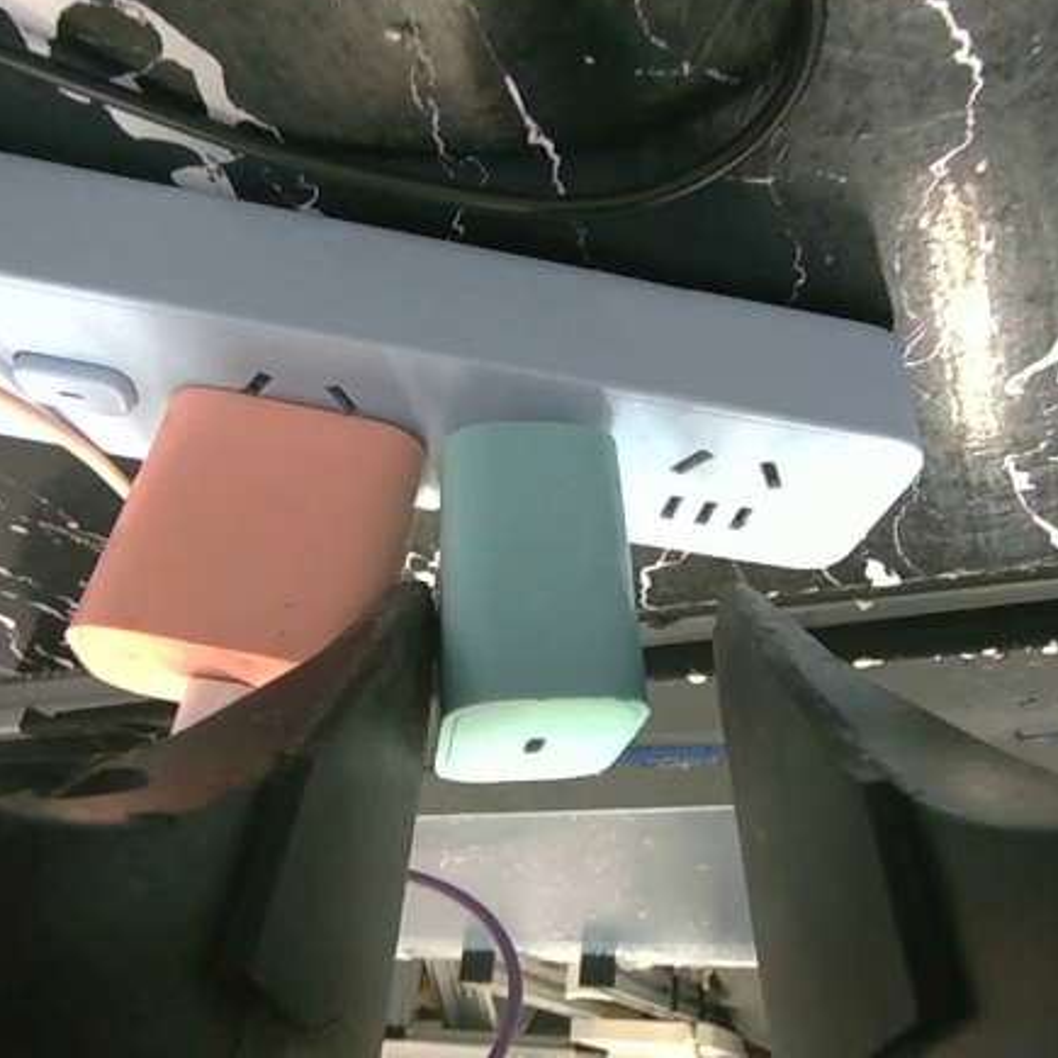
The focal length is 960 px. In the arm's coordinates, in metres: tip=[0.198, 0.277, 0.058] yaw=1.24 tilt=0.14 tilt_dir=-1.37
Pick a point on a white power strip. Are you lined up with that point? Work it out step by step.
White power strip: pixel (98, 293)
Going straight down, the gripper lands at: (574, 608)
Gap right in the picture ≈ -0.073 m
Gap up in the picture ≈ 0.036 m
Picture right, in the arm's axes = (cos(yaw), sin(yaw)) = (cos(1.24), sin(1.24)) = (0.325, 0.946)
Picture up, in the arm's axes = (-sin(yaw), cos(yaw)) = (-0.946, 0.325)
Move = gap right × picture right + gap up × picture up = -0.073 × (0.325, 0.946) + 0.036 × (-0.946, 0.325) = (-0.058, -0.057) m
New position = tip + move = (0.198, 0.277) + (-0.058, -0.057) = (0.140, 0.220) m
Length of the move = √((-0.058)² + (-0.057)²) = 0.081 m
Lined up (within 0.02 m)? 0.081 ≥ 0.02, so no
